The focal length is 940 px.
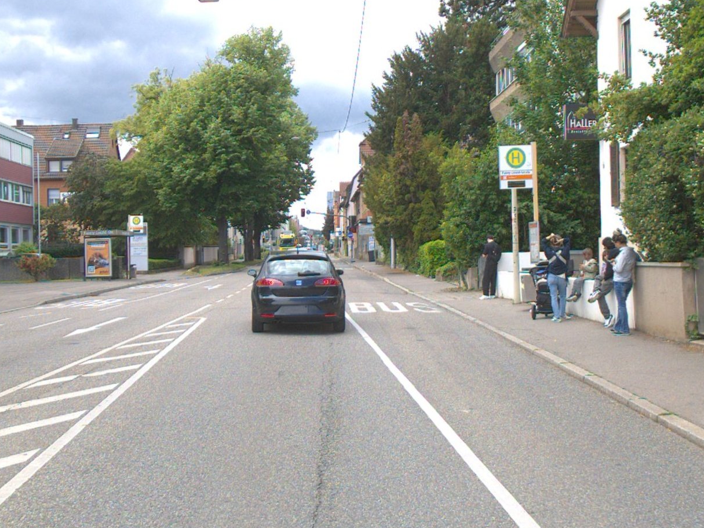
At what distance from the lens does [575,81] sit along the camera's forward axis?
33.4 meters

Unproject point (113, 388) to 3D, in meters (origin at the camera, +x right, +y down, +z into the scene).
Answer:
(-2.47, 1.23, 9.63)

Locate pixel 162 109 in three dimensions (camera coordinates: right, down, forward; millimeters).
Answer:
(-14100, -10938, 68994)

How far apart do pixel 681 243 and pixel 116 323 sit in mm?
10949

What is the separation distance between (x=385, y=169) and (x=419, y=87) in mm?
9200

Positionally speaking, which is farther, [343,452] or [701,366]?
[701,366]

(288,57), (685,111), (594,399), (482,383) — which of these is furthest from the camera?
(288,57)

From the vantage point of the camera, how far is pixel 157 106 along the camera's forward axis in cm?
6999

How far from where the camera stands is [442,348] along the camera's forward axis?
44.8ft

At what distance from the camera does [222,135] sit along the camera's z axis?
65.5 metres

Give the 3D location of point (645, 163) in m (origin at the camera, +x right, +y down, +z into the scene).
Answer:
(4.20, -1.38, 13.57)

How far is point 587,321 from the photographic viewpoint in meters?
16.5

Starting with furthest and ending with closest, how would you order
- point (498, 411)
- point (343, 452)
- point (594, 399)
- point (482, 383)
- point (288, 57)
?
point (288, 57) > point (482, 383) > point (594, 399) > point (498, 411) > point (343, 452)

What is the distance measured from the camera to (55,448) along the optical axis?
22.0 feet

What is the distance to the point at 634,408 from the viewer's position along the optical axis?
867 cm

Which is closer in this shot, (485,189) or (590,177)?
(485,189)

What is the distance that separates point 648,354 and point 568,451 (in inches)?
218

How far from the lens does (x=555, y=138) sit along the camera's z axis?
3165 cm

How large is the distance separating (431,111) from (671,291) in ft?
139

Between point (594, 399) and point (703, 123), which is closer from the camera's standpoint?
point (594, 399)

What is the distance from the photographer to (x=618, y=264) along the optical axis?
1477 cm

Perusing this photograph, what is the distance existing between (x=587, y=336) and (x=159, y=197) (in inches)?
2237

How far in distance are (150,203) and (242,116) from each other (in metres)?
11.1
